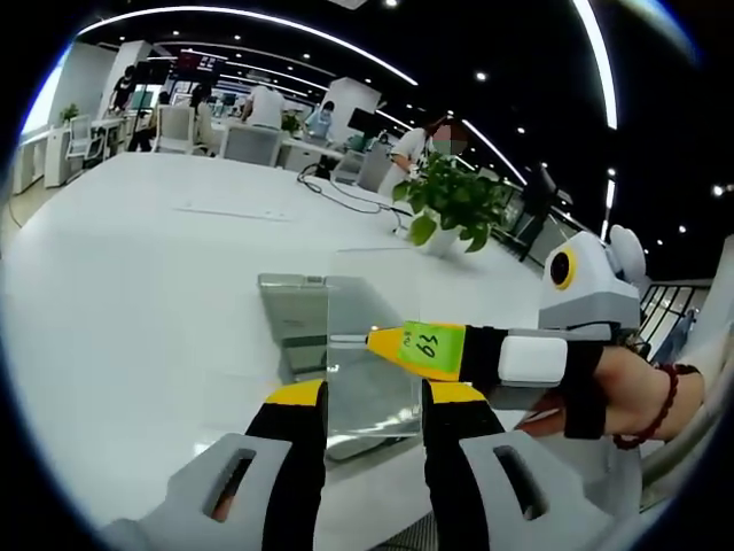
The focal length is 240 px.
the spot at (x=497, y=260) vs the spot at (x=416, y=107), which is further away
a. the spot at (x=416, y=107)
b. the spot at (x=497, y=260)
a

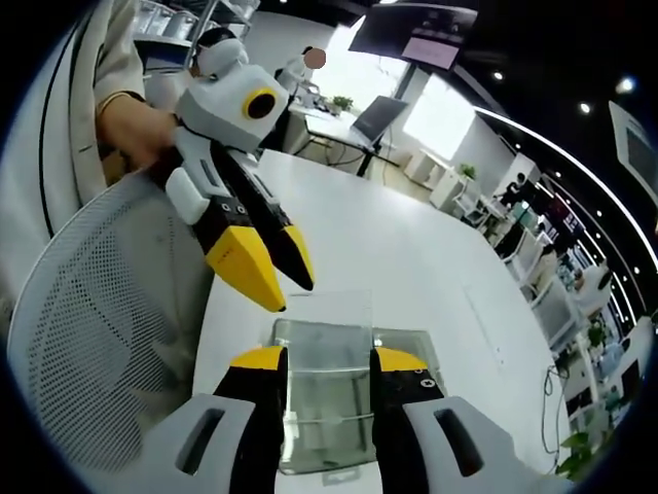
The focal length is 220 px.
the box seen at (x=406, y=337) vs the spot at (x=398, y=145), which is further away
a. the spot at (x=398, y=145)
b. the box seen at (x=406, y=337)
a

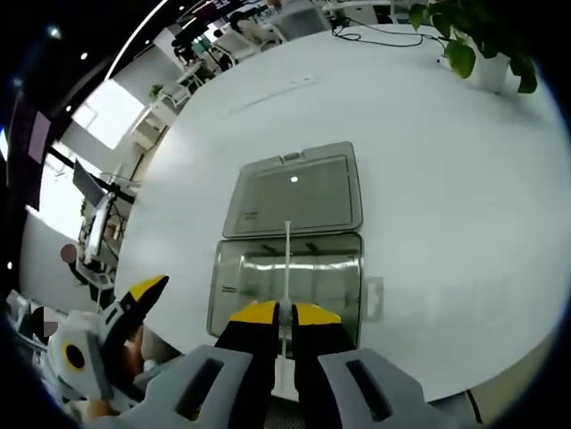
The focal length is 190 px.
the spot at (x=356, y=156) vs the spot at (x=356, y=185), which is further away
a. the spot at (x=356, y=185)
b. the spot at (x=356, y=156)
b

